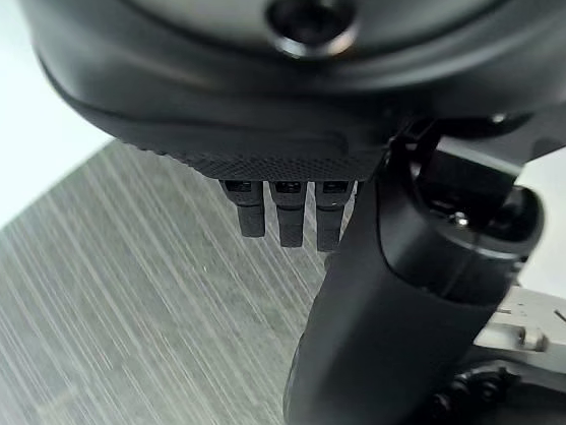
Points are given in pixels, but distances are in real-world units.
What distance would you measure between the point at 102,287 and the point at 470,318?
737mm

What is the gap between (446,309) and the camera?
6.2cm

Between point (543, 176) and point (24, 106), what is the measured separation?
0.760m

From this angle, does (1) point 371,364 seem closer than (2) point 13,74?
Yes

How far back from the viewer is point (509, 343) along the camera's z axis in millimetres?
92

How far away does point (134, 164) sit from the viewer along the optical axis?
64.0cm

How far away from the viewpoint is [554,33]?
4.0cm

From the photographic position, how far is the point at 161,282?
632mm

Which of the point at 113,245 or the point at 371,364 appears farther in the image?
the point at 113,245

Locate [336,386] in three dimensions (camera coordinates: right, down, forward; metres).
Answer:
(0.018, 0.058, 0.097)

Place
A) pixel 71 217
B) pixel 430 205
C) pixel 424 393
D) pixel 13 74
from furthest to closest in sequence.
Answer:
pixel 71 217 > pixel 13 74 > pixel 424 393 > pixel 430 205

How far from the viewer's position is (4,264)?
0.716 metres

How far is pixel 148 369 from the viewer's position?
0.638 metres

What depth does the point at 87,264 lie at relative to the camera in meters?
0.669

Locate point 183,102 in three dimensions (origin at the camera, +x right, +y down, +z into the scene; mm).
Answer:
(-16, -18, 54)

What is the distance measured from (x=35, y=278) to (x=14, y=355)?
18.7 cm

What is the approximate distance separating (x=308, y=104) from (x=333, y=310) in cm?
5.9

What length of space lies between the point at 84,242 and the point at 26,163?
18.7 centimetres

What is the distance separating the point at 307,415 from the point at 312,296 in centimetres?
46.1

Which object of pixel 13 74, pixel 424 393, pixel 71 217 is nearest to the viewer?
pixel 424 393

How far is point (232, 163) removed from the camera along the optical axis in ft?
0.264

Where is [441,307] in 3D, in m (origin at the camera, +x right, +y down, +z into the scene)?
(0.034, 0.021, 0.062)
